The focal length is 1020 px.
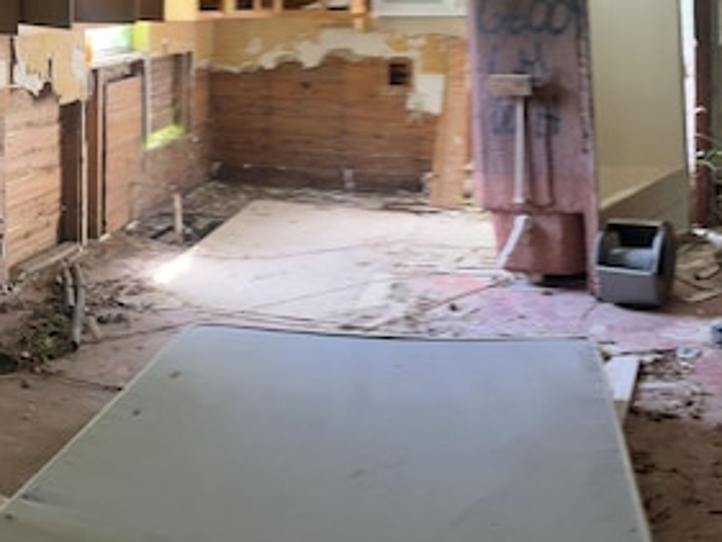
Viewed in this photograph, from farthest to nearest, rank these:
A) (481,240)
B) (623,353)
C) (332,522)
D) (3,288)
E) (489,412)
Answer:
(481,240) → (3,288) → (623,353) → (489,412) → (332,522)

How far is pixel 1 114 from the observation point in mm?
5118

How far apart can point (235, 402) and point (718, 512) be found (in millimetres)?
1494

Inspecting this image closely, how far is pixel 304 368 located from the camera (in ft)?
11.8

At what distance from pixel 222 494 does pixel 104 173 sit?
3941 mm

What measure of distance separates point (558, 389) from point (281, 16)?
4981 mm

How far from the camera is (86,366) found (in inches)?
168

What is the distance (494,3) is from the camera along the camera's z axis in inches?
198

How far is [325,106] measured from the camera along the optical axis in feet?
25.4

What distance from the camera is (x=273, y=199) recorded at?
7631 mm

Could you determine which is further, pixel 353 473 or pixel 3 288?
pixel 3 288

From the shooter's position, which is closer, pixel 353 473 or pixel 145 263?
pixel 353 473

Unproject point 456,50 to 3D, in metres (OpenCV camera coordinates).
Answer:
(0.70, -1.62, 7.33)

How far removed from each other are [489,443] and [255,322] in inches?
79.7

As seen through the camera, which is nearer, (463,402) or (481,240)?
(463,402)

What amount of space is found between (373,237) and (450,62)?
1.73 metres

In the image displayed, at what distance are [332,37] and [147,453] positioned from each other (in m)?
5.19

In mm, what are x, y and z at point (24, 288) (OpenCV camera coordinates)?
(-1650, 74, 5296)

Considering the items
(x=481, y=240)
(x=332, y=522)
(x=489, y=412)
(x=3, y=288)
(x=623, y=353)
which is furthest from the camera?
(x=481, y=240)

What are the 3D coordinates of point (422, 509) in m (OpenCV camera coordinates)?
(0.16, 0.59, 2.63)

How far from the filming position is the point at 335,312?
4.95 meters

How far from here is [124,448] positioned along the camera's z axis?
3.01 m

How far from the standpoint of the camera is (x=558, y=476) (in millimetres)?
2744
